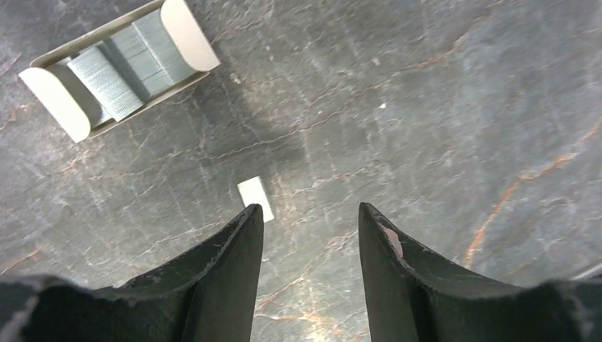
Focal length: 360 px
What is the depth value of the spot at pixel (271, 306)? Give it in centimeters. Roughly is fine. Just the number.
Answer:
21
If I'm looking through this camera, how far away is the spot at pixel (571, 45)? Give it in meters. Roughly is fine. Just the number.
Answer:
0.22
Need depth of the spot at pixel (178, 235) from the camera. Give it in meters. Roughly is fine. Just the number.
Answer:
0.18
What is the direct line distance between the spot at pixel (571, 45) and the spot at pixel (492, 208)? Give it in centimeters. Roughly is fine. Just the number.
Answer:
12
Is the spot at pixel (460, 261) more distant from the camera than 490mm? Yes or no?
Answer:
no
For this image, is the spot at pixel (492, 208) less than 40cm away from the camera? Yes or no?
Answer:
yes
